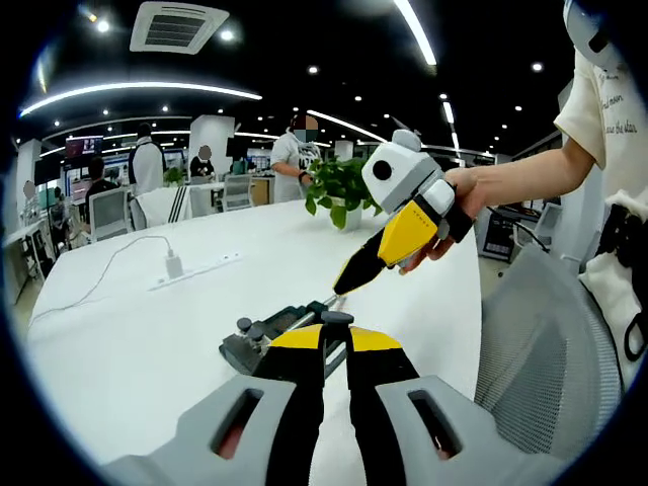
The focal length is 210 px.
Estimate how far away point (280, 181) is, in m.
1.797
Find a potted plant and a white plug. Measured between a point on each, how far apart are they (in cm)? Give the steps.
Potted plant: pixel (338, 189), depth ≈ 77.9 cm
White plug: pixel (174, 263), depth ≈ 39.5 cm
Difference in the image plane ≈ 45.3 cm
Depth difference = 77.9 - 39.5 = 38.4 cm
Distance = sqrt(difference in the image plane^2 + depth difference^2) = sqrt(45.3^2 + 38.4^2) = 59.4 cm
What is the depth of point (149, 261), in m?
0.451
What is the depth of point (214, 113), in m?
4.285
